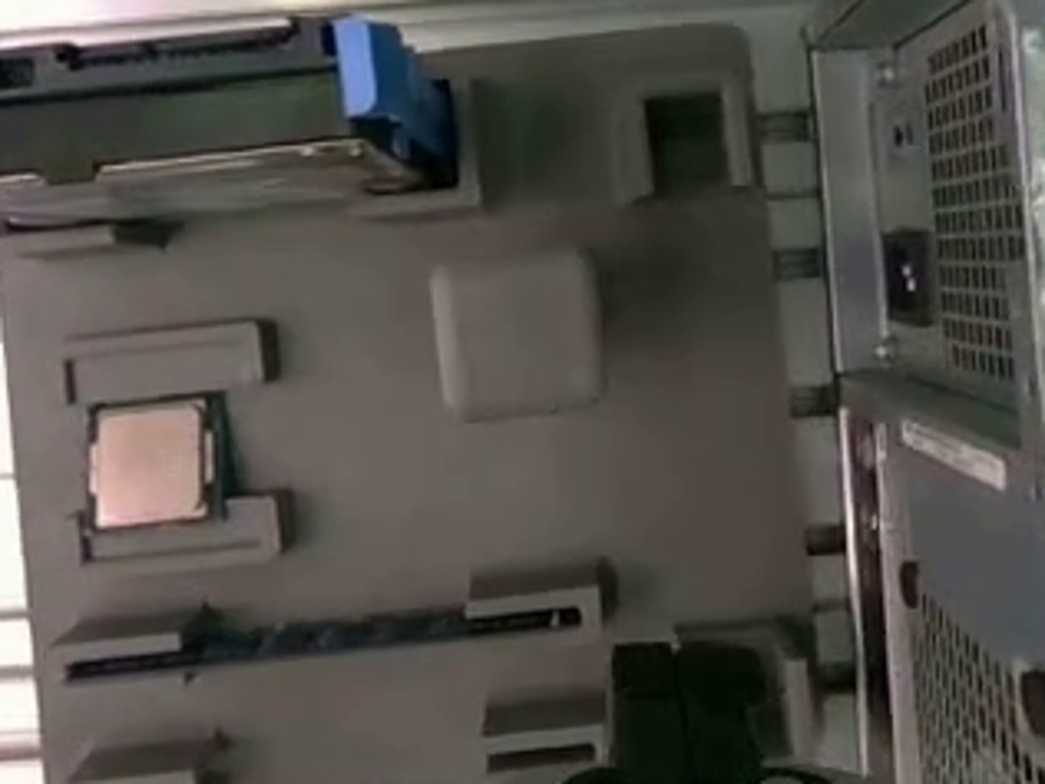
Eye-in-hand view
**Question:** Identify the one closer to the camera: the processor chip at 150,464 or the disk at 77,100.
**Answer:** the disk

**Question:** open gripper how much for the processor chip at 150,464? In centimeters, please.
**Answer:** approximately 3.3 cm

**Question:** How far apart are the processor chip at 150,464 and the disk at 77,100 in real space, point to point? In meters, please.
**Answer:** approximately 0.164 m

